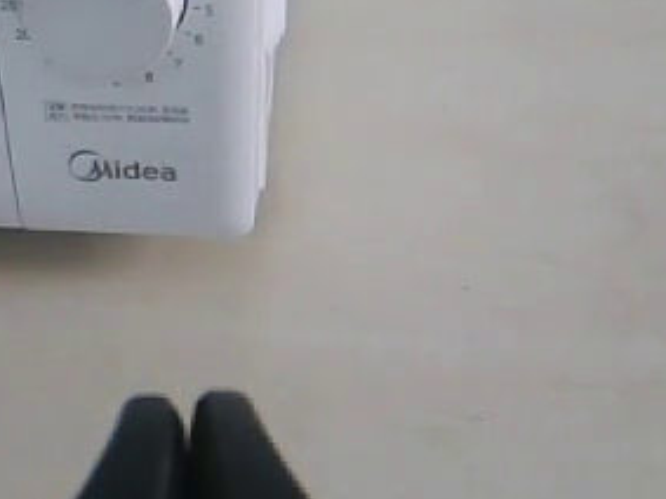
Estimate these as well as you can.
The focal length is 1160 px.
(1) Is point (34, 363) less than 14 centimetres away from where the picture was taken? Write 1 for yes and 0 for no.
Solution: 0
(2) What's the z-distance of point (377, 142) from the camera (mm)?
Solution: 456 millimetres
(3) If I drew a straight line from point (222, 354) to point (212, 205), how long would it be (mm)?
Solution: 47 millimetres
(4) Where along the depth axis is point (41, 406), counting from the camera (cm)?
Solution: 34.6 centimetres
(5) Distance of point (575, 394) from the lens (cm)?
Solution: 35.7 centimetres
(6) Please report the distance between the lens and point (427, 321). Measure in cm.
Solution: 37.9 centimetres
